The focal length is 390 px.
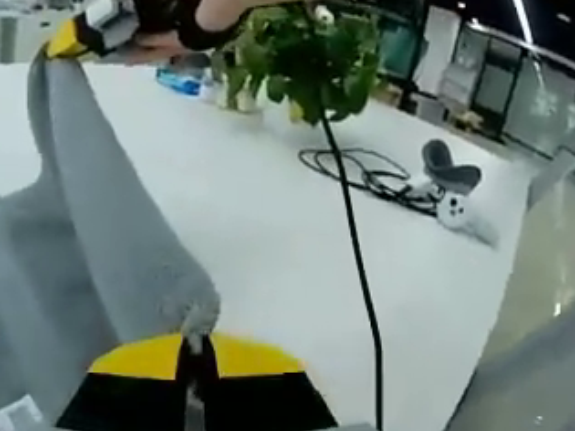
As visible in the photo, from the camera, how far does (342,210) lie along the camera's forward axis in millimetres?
604

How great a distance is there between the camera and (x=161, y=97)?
34.05 inches

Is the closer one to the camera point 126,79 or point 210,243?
point 210,243

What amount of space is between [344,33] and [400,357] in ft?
2.071

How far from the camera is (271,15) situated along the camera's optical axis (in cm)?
80.6

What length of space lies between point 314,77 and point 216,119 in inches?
9.66

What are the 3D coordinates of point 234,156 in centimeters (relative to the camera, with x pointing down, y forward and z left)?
(-10.4, 67.4, 9.3)

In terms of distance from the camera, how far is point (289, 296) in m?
0.385

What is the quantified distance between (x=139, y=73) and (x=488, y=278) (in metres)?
1.046

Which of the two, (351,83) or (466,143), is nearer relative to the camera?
(351,83)

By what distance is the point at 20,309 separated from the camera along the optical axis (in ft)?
0.811

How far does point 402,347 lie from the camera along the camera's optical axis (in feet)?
1.197

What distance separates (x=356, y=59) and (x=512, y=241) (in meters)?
0.503

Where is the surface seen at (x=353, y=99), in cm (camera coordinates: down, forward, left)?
(-22.5, 74.1, -13.6)

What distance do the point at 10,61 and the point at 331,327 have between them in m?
2.761

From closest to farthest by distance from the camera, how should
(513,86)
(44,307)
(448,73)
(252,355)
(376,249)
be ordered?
(252,355) < (44,307) < (376,249) < (513,86) < (448,73)

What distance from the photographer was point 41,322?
24.6cm

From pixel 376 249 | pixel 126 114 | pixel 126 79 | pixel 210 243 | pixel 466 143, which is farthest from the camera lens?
pixel 466 143

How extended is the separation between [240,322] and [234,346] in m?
0.238

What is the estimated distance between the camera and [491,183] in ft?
3.599

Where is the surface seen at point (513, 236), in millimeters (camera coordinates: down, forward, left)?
(62, 738, -495)

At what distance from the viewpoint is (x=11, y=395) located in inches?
7.29

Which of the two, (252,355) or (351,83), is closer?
(252,355)
